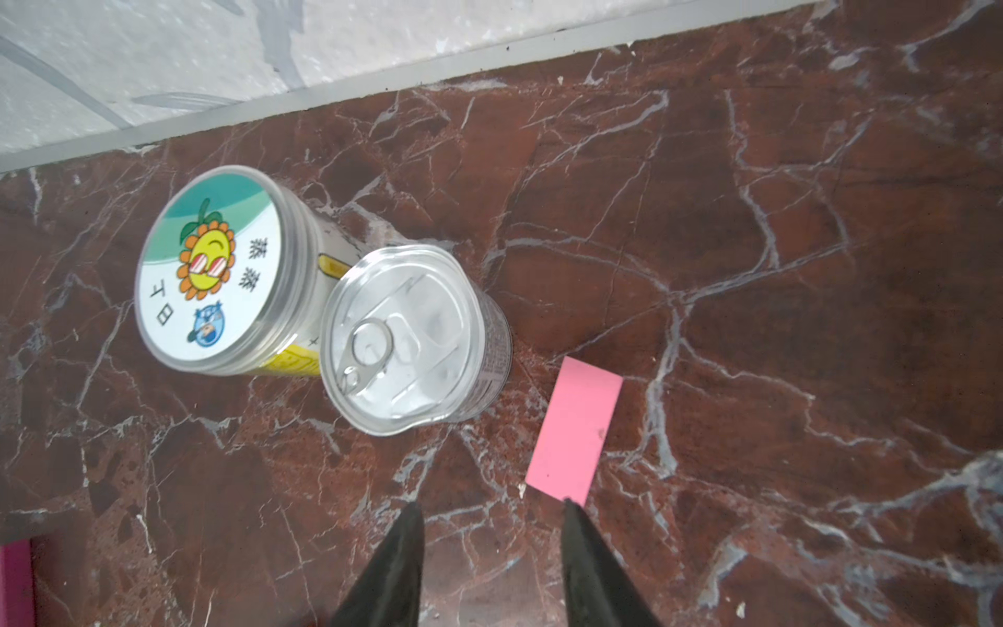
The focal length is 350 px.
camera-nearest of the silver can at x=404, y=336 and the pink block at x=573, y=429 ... silver can
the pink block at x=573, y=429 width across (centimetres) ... 2.9
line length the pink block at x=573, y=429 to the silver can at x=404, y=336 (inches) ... 3.5
